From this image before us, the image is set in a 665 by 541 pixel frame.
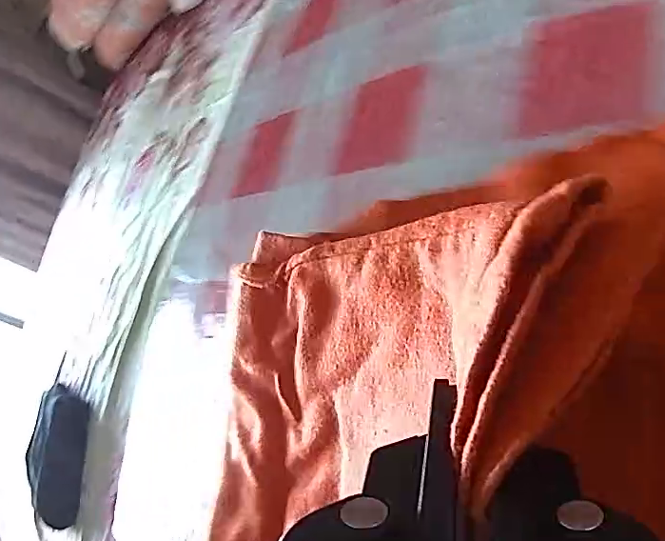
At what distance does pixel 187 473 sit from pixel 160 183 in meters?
0.710

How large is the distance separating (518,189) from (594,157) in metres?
0.027

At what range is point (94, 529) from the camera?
76.1cm

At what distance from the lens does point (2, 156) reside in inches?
86.24

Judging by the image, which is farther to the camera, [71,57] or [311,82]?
[71,57]

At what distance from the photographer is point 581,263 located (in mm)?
106

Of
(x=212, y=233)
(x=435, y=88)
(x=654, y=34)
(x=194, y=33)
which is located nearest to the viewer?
(x=654, y=34)

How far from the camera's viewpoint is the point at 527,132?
0.200m

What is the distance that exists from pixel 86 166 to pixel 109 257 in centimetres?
78.2

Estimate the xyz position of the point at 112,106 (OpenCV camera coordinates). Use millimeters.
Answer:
(-700, -490, 1687)

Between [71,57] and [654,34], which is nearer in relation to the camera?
[654,34]

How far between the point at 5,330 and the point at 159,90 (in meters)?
1.688

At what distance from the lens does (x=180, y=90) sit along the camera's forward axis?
109.5 centimetres

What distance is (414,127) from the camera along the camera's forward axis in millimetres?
254

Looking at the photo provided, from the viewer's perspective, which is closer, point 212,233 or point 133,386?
point 212,233

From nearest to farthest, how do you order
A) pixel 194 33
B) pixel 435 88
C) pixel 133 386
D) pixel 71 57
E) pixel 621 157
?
1. pixel 621 157
2. pixel 435 88
3. pixel 133 386
4. pixel 194 33
5. pixel 71 57

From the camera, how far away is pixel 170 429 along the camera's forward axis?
0.356 meters

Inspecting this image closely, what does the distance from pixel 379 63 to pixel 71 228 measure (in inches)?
57.61

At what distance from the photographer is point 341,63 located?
33.1 cm

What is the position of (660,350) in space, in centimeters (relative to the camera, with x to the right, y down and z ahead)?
(7.5, 1.9, 12.0)

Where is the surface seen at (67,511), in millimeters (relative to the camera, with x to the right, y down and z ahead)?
(-458, 388, 845)

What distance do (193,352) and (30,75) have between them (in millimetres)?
2403

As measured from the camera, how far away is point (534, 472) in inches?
3.40
